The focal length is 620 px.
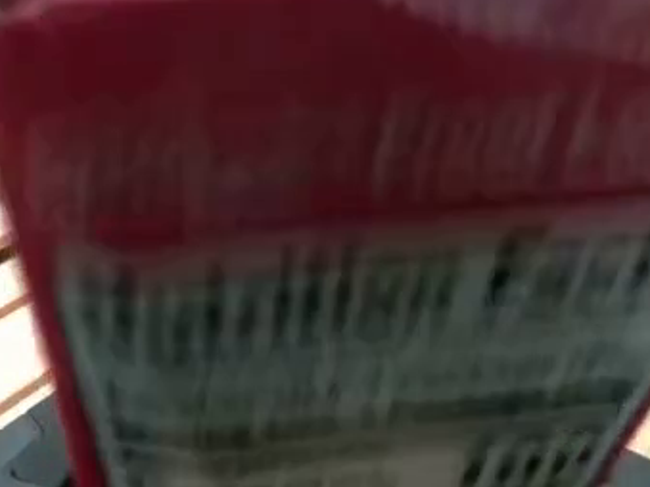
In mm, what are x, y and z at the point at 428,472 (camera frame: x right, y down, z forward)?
(9, 20, 56)

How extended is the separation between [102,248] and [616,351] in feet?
0.137

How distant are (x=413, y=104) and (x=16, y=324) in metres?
0.150

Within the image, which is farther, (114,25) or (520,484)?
(520,484)

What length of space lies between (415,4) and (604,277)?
0.026 m

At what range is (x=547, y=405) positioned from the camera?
0.181ft

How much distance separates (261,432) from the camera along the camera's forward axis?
51mm

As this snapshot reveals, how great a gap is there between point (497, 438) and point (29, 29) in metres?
0.048

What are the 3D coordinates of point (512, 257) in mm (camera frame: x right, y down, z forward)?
(14, 1, 49)

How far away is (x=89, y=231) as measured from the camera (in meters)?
0.042

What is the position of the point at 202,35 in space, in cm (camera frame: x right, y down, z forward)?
(-0.8, -1.3, 3.9)

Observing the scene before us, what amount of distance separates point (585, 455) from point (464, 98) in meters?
0.035

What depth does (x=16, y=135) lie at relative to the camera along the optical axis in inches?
1.50

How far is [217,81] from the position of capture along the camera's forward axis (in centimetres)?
4.0

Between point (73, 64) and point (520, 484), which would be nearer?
point (73, 64)

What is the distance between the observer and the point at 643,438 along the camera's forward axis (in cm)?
17.8

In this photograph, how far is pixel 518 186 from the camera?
0.046 m

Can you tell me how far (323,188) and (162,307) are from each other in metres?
0.015

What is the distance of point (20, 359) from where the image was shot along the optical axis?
0.149m

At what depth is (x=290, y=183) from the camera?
43 millimetres
